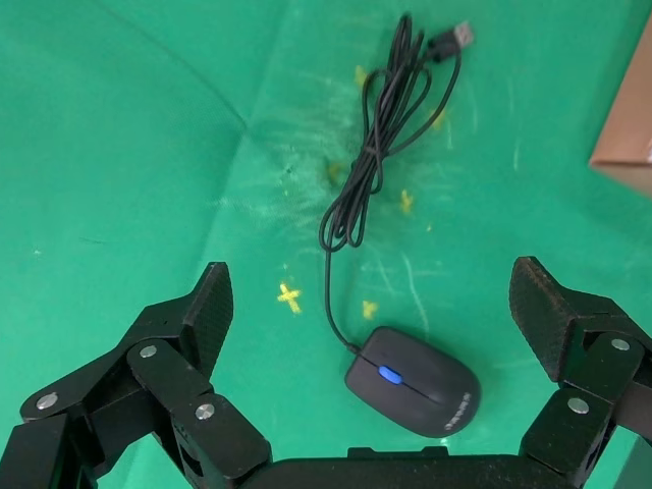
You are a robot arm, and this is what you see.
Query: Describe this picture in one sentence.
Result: A black two-jawed gripper is open above a dark wired computer mouse with a bundled cable, lying on a green surface with yellow marks.
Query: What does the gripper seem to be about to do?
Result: Pick up the computer mouse
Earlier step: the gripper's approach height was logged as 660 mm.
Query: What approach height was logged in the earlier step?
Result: The logged approach height was 660 mm.
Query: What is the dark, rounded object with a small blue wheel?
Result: A computer mouse
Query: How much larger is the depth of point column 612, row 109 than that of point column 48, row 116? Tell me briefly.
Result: Estimated 9.7 cm.
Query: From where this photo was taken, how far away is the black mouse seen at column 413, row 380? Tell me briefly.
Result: The black mouse seen at column 413, row 380 sits about 28.6 cm away.
